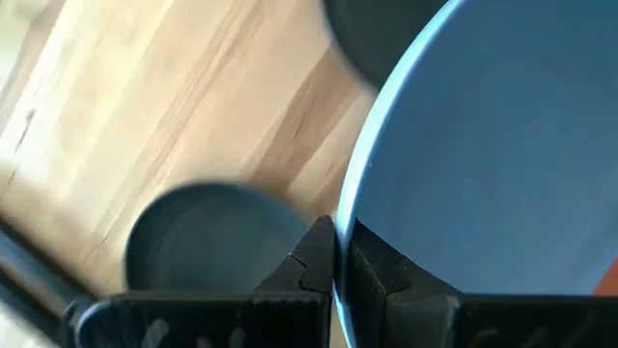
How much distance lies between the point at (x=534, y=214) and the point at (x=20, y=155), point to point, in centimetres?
44.1 cm
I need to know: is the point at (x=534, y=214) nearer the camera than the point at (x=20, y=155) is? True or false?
true
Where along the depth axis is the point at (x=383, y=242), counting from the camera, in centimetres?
8.3 cm
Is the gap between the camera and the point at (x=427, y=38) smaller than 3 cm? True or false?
false
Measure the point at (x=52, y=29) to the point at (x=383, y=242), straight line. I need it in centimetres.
36.8 cm
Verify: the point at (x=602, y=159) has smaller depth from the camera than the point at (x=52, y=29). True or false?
true
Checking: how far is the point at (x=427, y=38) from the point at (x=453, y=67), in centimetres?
2.5 cm
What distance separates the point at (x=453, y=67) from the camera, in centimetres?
10.4 cm
